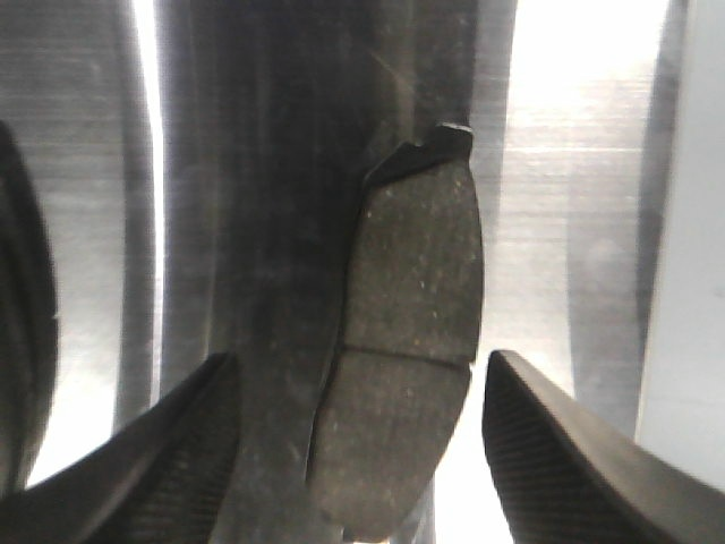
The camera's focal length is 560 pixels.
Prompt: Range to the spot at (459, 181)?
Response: 0.133m.

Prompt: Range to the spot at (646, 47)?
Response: 0.139m.

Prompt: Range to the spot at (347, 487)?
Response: 0.150m.

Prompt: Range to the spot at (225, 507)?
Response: 0.171m.

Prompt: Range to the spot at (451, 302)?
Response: 0.140m.

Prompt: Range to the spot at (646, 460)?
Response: 0.074m.

